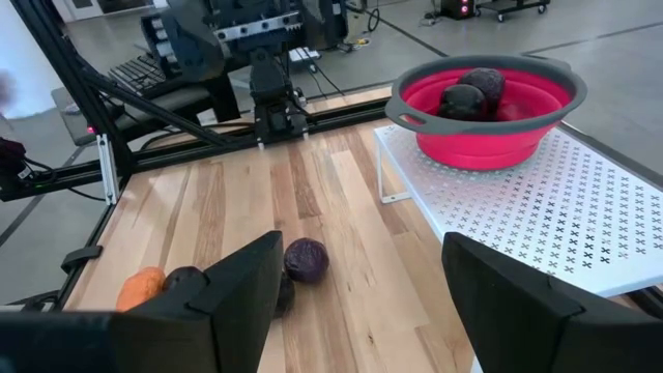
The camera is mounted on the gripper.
Question: Where do I need to move, side to side and up and down, to be pointing at the dark red fruit at (305,257)?
a. left: 2 inches, up: 7 inches
b. right: 2 inches, up: 7 inches
c. right: 2 inches, down: 7 inches
d. left: 2 inches, down: 7 inches
Answer: d. left: 2 inches, down: 7 inches

Question: Teleop check — nudging the hand 20 inches forward, would it still be short of the dark red fruit at (305,257)?
a. Yes
b. No
Answer: b. No

